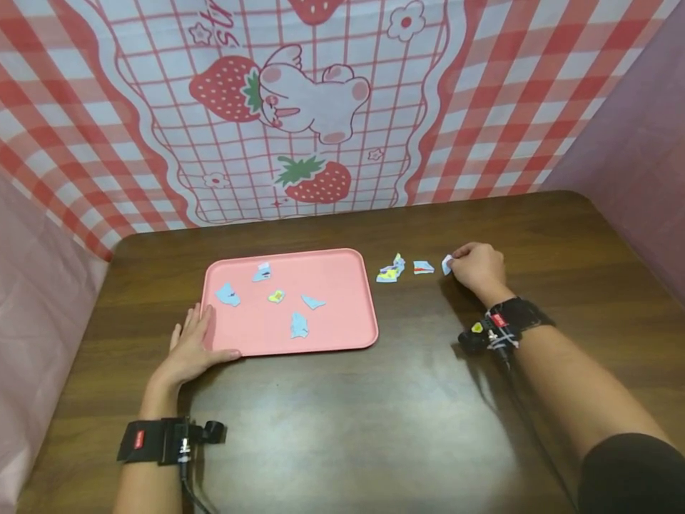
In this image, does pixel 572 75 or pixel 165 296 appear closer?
pixel 572 75

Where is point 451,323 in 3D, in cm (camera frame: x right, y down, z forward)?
(17.5, 12.1, 60.2)

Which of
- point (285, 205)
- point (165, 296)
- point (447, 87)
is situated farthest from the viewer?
point (285, 205)

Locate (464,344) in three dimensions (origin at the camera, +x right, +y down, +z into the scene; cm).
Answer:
(17.9, 14.5, 55.2)

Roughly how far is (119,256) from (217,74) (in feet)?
1.56

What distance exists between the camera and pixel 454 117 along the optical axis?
59.4cm

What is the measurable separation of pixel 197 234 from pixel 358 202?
0.36 m

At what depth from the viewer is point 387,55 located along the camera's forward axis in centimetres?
46.3

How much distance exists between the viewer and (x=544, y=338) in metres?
0.46

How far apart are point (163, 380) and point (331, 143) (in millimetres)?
474

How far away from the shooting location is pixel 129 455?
390 mm

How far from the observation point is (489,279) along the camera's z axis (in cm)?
56.2

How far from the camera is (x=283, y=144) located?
564 millimetres

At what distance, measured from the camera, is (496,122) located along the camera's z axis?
62.1 cm

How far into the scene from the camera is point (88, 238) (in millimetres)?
622

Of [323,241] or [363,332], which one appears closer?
[363,332]

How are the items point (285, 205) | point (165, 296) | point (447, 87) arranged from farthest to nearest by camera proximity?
point (285, 205)
point (165, 296)
point (447, 87)

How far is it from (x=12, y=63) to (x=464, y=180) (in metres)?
0.75

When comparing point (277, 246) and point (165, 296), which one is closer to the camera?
point (165, 296)

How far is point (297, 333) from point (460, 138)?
0.47 m

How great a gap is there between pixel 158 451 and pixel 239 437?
113 millimetres

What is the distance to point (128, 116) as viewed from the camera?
18.60 inches

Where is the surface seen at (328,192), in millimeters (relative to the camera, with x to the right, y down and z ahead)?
(-29, -142, 691)
